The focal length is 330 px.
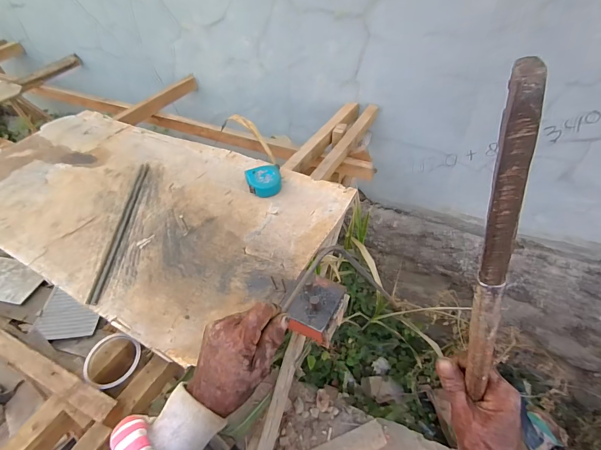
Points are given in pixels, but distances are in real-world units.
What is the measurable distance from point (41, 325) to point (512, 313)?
2261 mm

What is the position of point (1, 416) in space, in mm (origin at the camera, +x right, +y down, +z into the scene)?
(-1104, 710, 1213)

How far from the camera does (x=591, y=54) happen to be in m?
0.854

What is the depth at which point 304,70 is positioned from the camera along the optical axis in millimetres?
1268

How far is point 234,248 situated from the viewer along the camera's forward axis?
67.9cm

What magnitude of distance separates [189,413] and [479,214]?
1.284m

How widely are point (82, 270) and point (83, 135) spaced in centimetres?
58.7

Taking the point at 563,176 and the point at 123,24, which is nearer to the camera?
the point at 563,176

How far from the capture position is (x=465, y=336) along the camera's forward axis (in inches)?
55.31

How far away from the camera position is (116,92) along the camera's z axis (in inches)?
76.29

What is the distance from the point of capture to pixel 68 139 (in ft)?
3.344

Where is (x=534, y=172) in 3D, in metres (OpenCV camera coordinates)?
(0.798, -0.181, 1.121)

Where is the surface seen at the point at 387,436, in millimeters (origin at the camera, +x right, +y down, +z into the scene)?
(344, 834, 1292)

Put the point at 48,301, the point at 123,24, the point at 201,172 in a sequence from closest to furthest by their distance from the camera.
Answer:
the point at 201,172, the point at 123,24, the point at 48,301

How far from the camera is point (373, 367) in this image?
6.305 feet

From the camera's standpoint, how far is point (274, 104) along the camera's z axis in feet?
4.686

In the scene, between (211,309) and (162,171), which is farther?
(162,171)

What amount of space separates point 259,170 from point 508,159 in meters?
0.652

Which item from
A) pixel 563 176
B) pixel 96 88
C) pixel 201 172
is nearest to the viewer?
pixel 201 172

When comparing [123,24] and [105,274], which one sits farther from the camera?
[123,24]

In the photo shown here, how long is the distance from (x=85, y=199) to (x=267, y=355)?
0.697 m

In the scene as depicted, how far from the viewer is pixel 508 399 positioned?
1.088 feet

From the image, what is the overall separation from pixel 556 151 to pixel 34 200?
1.501m
